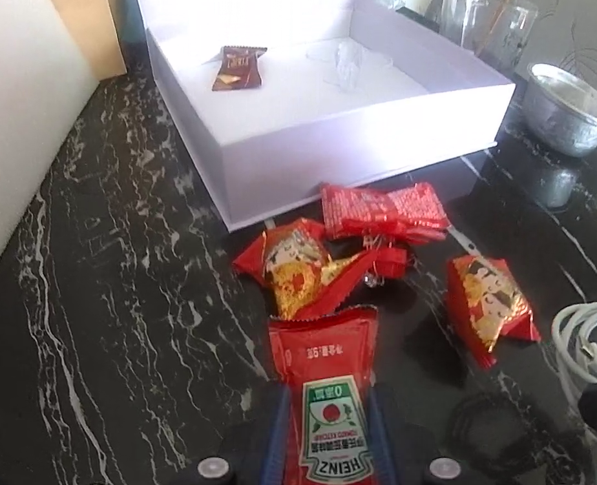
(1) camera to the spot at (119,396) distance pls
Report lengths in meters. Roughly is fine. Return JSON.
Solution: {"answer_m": 0.16}
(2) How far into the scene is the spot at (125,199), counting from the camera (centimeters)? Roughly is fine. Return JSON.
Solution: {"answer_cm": 25}
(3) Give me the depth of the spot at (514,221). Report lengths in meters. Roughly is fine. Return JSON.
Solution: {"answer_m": 0.24}
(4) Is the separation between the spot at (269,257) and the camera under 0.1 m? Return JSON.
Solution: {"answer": false}
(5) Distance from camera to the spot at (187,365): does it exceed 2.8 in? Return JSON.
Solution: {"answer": true}
